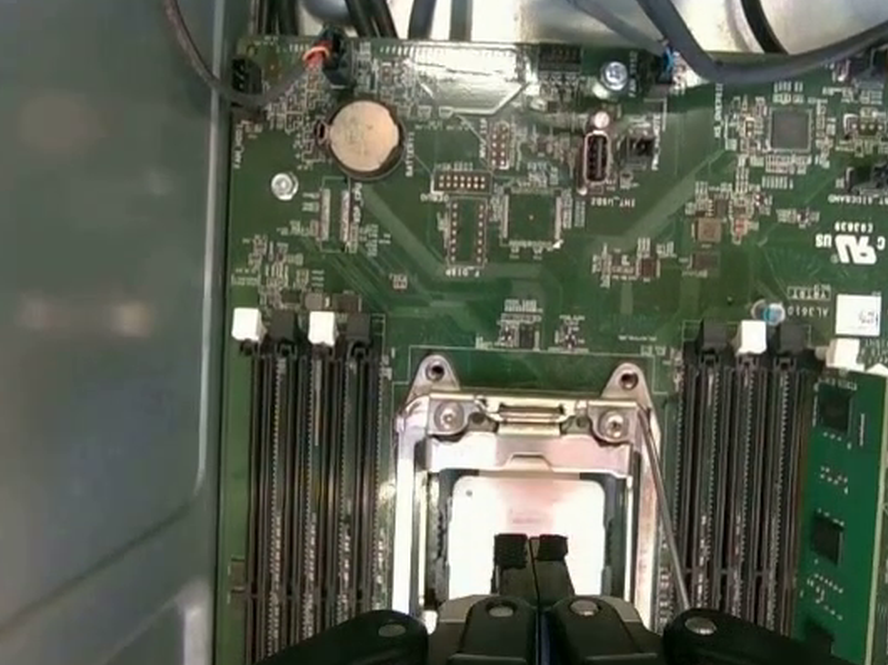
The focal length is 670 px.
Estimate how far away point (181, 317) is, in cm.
17.5
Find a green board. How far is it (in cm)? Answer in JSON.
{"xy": [533, 282], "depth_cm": 19.3}
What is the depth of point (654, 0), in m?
0.151
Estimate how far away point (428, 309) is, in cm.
19.3
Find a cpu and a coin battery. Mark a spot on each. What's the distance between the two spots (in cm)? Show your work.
Cpu: at (468, 525), depth ~ 18.5 cm
Coin battery: at (367, 139), depth ~ 18.7 cm
Offset across the image ~ 11.2 cm
Depth offset = 18.7 - 18.5 = 0.2 cm
Distance = sqrt(offset across the image**2 + depth offset**2) = sqrt(11.2**2 + 0.2**2) = 11.2 cm
